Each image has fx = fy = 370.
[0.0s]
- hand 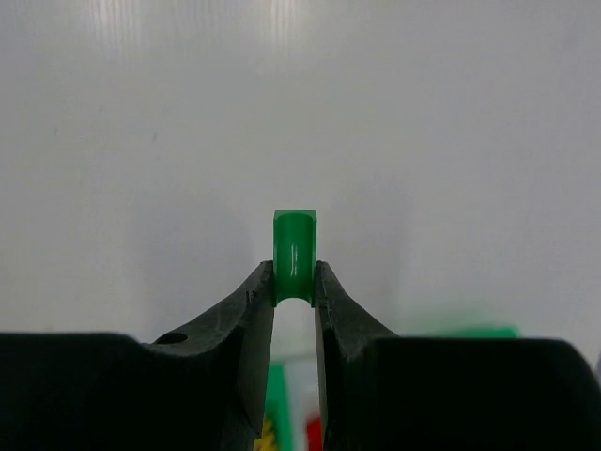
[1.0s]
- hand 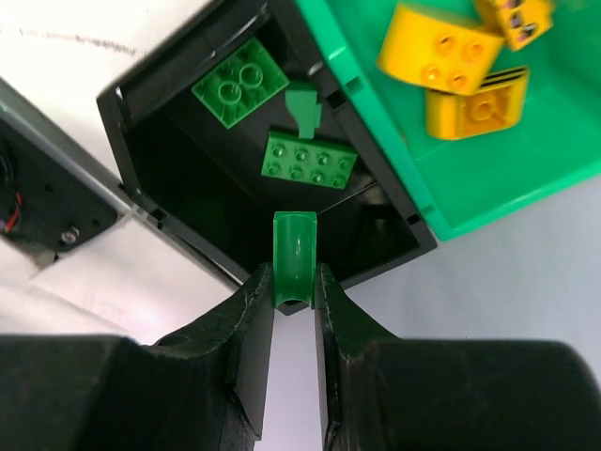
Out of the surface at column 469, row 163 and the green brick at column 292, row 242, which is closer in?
green brick at column 292, row 242
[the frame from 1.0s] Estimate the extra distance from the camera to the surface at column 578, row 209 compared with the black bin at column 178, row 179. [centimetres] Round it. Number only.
7
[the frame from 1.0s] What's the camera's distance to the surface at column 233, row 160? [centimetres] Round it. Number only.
26
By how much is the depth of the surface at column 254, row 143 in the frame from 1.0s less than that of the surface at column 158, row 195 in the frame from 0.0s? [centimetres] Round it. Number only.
4
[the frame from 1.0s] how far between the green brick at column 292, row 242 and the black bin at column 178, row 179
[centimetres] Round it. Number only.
12
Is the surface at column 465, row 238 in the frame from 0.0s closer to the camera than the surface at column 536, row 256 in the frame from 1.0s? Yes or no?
no
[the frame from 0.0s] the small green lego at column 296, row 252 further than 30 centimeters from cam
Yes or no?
no
